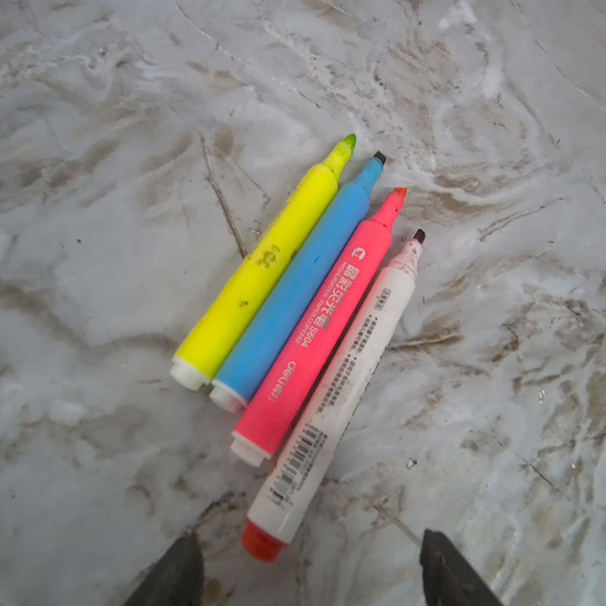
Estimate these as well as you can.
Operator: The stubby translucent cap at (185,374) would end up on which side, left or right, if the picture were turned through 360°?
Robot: left
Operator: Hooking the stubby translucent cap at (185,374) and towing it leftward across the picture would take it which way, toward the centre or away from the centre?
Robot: away from the centre
